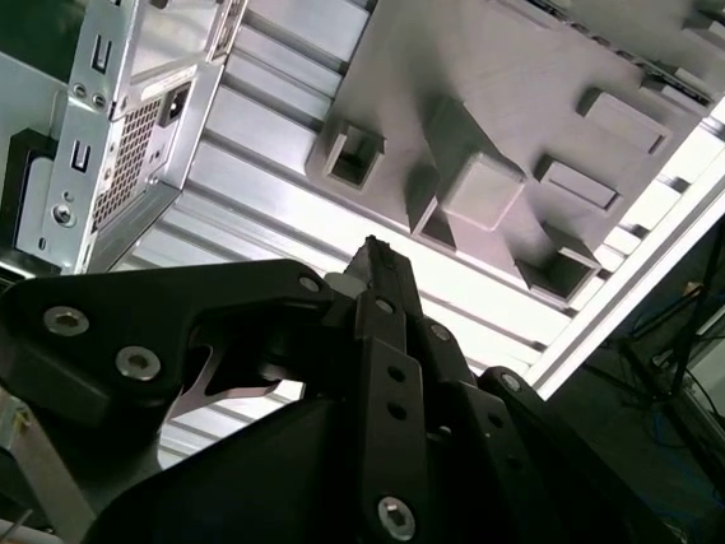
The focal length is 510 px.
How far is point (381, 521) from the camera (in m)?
0.063
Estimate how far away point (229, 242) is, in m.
0.388
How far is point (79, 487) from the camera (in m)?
0.067
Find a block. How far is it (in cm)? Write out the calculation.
Location: (607, 111)
Edge pixels: (583, 97), (663, 144)
Span in pixels = sqrt((663 - 583)^2 + (144 - 97)^2) = 93 px
Real span ≈ 6.0 cm
Depth = focal length * real span / span in pixels = 510 * 6.0 / 93 = 32.9 cm
